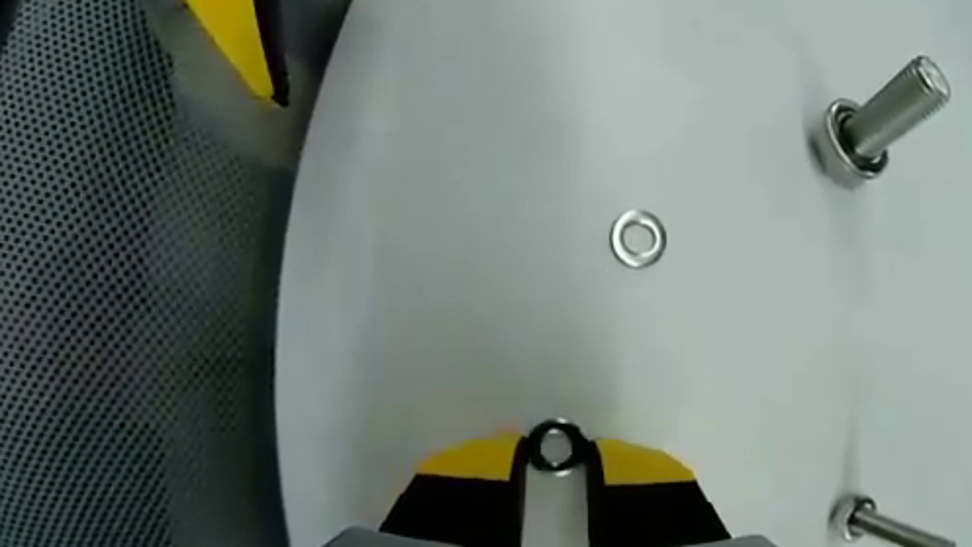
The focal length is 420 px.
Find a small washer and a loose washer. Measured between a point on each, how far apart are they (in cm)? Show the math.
Small washer: at (553, 446), depth ≈ 12.1 cm
Loose washer: at (637, 240), depth ≈ 13.5 cm
Offset in the image plane ≈ 7.0 cm
Depth offset = 13.5 - 12.1 = 1.4 cm
Distance = sqrt(offset in the image plane^2 + depth offset^2) = sqrt(7.0^2 + 1.4^2) = 7.1 cm
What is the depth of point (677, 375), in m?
0.125
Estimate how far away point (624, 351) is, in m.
0.127
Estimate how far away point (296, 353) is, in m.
0.128
